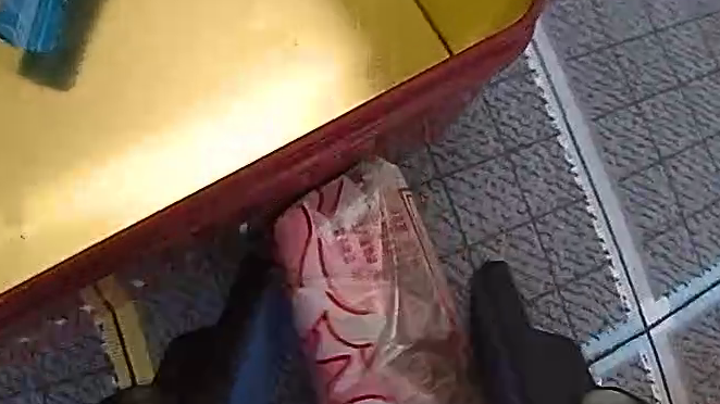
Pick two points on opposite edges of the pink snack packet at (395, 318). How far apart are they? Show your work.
Real span ≈ 2.6 cm
Edges: (302, 348), (456, 300)
Span in the image = √((456 - 302)² + (348 - 300)²) = 161 px
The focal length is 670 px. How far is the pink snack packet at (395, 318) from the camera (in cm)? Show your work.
Distance = focal length · real span / span in the image = 670 · 2.6 / 161 = 10.8 cm
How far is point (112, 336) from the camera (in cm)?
12.0
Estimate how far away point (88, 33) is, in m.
0.141
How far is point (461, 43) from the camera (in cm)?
14.6
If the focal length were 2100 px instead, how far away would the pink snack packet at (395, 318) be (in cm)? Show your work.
Distance = focal length · real span / span in the image = 2100 · 2.6 / 161 = 33.9 cm
